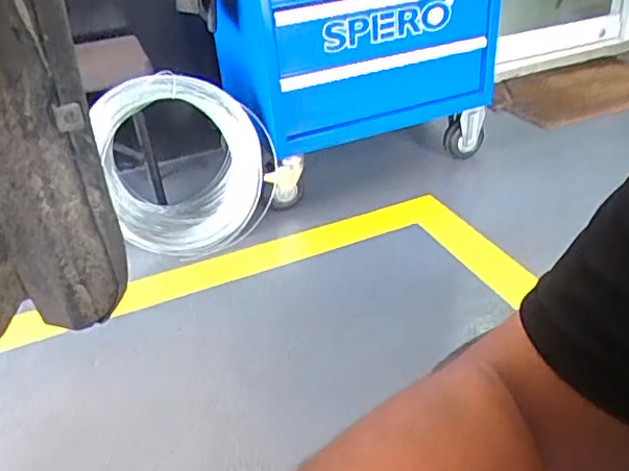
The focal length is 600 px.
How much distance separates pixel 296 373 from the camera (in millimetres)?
1229

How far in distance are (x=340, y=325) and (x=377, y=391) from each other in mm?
157

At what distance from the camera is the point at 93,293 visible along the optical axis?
23.31 inches

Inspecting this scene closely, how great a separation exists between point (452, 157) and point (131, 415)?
3.567 feet

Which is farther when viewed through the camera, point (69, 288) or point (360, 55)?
point (360, 55)

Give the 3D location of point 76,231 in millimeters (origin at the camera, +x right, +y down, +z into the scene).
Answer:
(-213, -3, 547)

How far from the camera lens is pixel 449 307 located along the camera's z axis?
126.0 centimetres

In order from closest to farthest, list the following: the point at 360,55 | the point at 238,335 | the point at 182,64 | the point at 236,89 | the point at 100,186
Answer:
the point at 100,186 < the point at 238,335 < the point at 360,55 < the point at 236,89 < the point at 182,64

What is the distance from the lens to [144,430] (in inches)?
42.63

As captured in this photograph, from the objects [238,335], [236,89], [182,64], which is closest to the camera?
[238,335]

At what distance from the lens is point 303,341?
4.155ft

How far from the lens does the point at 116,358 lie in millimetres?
1188

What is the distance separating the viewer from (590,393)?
11.06 inches

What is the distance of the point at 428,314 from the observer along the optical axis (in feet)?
4.12

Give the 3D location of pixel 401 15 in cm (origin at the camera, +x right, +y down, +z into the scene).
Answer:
(19.9, -50.6, 137.9)

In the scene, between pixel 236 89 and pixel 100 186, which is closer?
pixel 100 186

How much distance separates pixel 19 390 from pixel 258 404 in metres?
0.43

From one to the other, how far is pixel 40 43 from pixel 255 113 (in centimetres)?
108.7

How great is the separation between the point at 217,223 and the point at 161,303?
0.33 meters

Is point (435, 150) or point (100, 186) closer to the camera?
point (100, 186)

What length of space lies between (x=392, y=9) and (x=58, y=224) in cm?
103.8

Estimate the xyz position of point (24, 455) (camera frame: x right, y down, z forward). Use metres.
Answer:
(-0.486, 0.370, 1.024)

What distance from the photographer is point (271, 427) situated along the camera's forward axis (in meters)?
1.12
